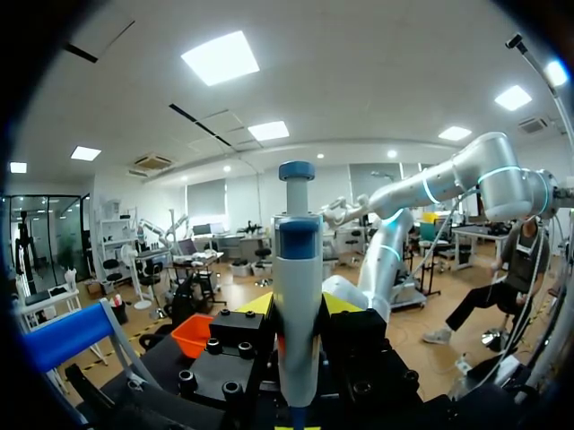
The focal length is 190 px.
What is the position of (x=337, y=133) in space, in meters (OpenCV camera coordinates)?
(0.781, -1.704, 3.241)

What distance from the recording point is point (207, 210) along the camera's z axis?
5288mm

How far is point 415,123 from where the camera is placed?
2.497 meters

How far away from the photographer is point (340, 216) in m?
1.715

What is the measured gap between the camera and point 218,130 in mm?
2589

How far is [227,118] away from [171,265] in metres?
2.087

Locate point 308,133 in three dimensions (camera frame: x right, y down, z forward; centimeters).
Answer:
(23.3, -166.3, 318.1)

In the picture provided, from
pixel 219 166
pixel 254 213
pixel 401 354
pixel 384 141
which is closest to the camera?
pixel 401 354

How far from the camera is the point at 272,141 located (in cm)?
342.4

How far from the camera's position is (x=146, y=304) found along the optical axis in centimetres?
208.1

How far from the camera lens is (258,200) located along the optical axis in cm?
521.7

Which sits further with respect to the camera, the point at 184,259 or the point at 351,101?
the point at 351,101

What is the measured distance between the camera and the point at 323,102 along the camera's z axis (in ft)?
7.077

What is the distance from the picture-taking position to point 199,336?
0.531m

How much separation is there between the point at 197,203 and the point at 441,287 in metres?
6.258

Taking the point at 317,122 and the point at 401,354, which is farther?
the point at 317,122

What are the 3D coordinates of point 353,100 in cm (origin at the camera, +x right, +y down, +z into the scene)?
(77.2, -166.0, 208.0)

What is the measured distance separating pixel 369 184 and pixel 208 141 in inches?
167.17

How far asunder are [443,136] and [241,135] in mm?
4101

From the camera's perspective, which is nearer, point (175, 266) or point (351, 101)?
point (175, 266)

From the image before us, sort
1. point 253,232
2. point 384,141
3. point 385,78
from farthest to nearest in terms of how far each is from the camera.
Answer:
point 253,232, point 384,141, point 385,78

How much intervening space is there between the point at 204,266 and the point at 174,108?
195.2cm

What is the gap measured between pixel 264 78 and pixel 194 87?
77.2 centimetres
